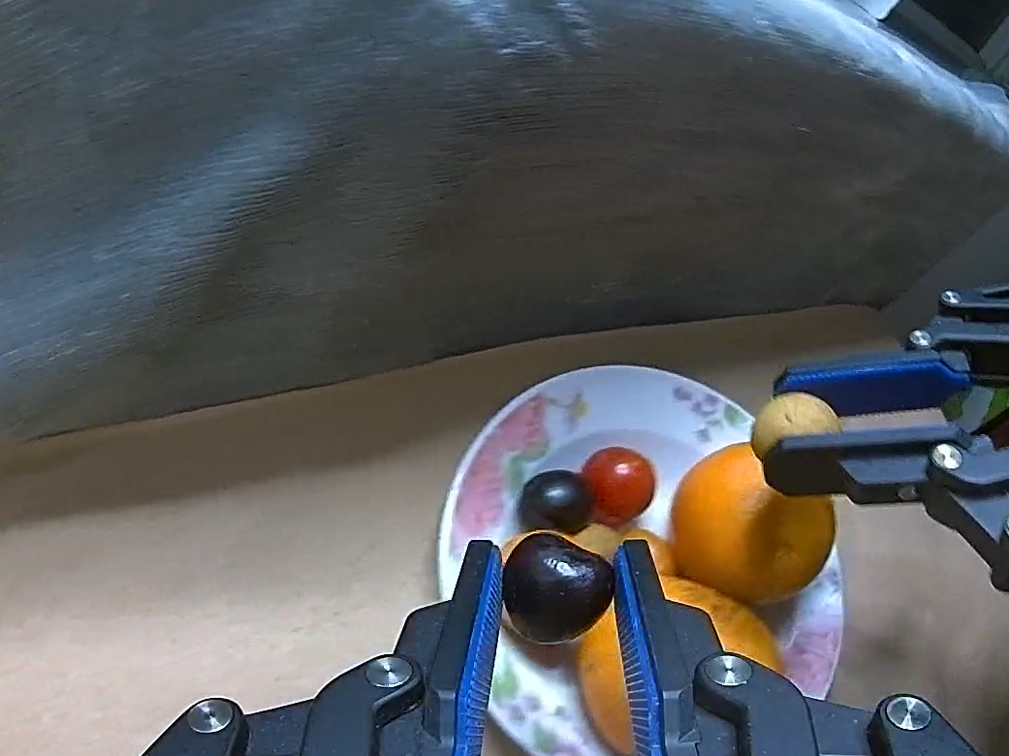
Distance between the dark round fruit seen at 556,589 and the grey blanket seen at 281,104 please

Around 4.8 inches.

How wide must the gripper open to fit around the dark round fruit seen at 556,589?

Around 0.9 inches.

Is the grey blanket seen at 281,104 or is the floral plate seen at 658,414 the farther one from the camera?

The floral plate.

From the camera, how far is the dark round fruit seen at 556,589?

Around 4.5 inches.

